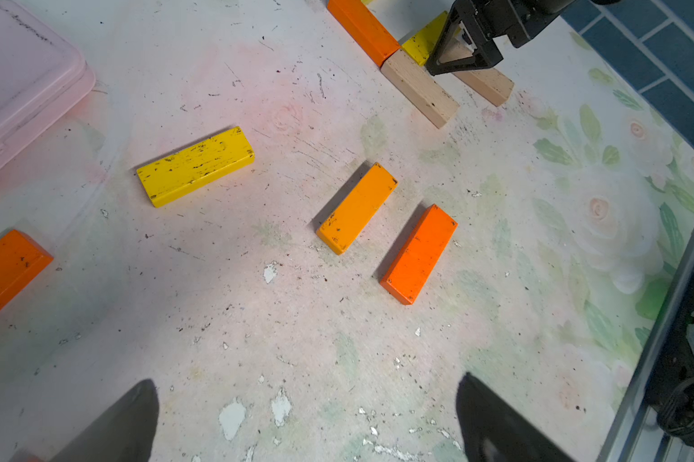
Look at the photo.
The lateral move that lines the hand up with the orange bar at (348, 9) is 4.3 cm to the right.
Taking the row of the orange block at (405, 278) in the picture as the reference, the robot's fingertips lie below it.
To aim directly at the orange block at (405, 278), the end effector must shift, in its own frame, down.
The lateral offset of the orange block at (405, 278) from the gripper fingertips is 8.3 cm to the right.
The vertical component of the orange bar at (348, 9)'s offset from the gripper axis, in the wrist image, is 11.9 cm up.
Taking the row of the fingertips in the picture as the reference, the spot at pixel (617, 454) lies below it.
